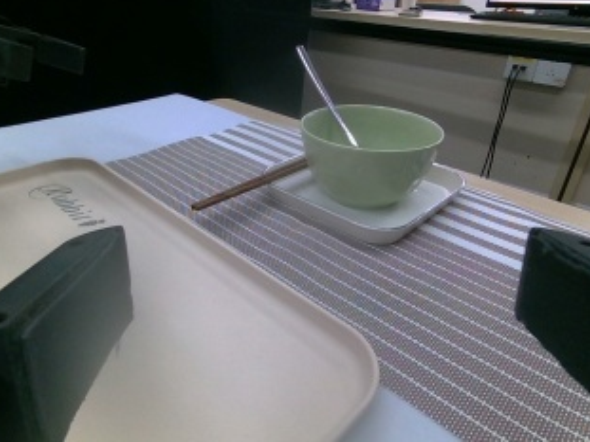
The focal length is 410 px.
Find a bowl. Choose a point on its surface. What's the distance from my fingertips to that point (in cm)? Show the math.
Where the fingertips would meet: at (318, 245), depth: about 11.2 cm
Bowl: at (368, 173), depth: about 32.2 cm
Forward = object depth - fingertip depth = 32.2 - 11.2 = 21.0 cm
Right of the fingertips: about 5.7 cm
Down from the fingertips: about -4.0 cm
Straight-line distance = sqrt(forward^2 + right^2 + down^2) = sqrt(21.0^2 + 5.7^2 + (-4.0)^2) = 22.1 cm
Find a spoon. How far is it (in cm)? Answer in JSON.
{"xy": [329, 105], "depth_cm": 40.1}
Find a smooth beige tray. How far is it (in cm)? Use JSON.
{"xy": [239, 367], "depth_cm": 21.6}
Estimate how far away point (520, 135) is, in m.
1.377
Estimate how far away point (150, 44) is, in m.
0.989
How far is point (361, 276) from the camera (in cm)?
28.7
